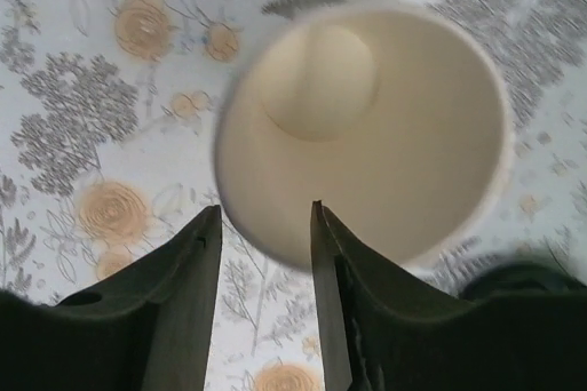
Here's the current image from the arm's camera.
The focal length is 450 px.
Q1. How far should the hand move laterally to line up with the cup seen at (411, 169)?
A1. 0.059 m right

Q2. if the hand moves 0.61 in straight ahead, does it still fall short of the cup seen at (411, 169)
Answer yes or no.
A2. yes

